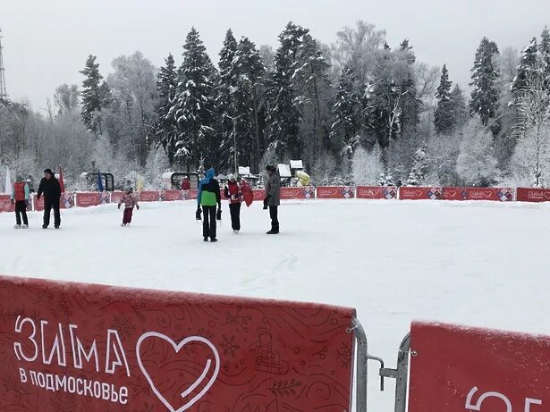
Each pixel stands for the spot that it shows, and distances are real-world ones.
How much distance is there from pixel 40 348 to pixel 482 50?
244ft

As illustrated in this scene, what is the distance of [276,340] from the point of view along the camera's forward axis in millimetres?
2705

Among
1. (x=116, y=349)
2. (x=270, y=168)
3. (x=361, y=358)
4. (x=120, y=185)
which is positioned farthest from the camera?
(x=120, y=185)

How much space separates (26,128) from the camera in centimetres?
5964

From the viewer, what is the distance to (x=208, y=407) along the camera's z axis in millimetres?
2899

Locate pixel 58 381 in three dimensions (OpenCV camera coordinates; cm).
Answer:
(-149, 121, 335)

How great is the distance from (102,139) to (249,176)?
22.8m

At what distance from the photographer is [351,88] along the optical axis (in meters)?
61.6

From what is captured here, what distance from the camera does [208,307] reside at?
9.34 feet

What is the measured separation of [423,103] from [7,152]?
175ft

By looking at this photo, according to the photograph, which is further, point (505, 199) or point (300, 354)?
point (505, 199)

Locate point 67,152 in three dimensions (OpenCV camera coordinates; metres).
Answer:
(-26.00, -6.74, 60.86)

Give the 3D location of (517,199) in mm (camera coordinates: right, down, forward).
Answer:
(16363, -424, 31422)

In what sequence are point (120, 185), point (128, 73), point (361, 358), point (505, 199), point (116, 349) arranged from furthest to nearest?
point (128, 73) > point (120, 185) > point (505, 199) > point (116, 349) > point (361, 358)

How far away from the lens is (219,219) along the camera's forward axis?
1657 centimetres

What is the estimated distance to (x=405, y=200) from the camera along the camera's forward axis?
3453cm

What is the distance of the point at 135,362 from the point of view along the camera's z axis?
3086 mm

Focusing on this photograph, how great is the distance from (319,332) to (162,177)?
176 feet

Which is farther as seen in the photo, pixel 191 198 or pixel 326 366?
pixel 191 198

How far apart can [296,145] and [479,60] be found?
28613 millimetres

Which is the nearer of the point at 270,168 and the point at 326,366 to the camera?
the point at 326,366

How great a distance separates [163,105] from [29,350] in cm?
6864

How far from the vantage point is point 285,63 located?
64.2 meters
